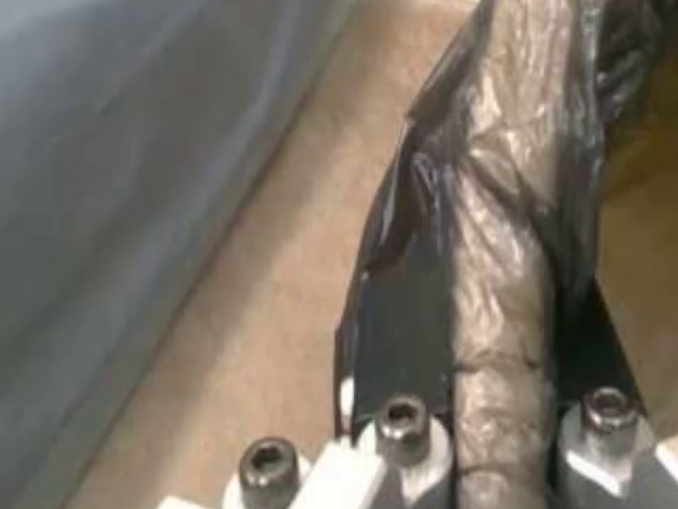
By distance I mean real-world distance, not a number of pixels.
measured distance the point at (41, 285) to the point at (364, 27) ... 589 millimeters
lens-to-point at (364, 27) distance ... 938 millimeters
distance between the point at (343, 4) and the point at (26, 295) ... 519 millimeters
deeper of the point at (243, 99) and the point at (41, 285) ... The point at (243, 99)
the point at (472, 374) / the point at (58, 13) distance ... 412 millimeters
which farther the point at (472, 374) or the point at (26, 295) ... The point at (26, 295)
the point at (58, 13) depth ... 446 millimeters
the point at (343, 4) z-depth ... 851 millimeters
